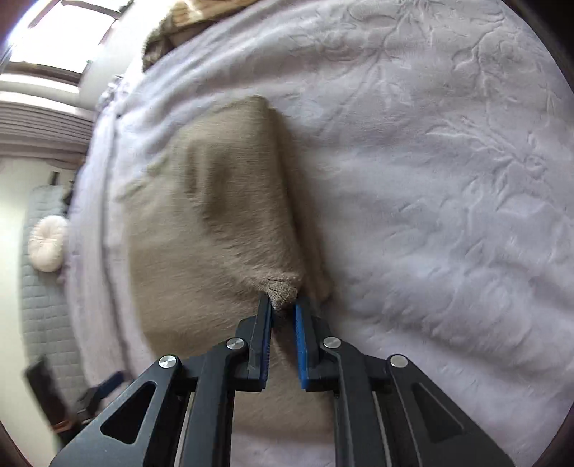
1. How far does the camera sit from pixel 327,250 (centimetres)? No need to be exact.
14 cm
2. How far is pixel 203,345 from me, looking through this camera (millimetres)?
148 mm
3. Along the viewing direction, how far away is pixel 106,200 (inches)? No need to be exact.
17 in
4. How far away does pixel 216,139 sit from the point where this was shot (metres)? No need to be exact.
0.14 m
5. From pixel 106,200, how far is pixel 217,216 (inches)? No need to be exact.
20 in
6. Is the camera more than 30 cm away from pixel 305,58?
No
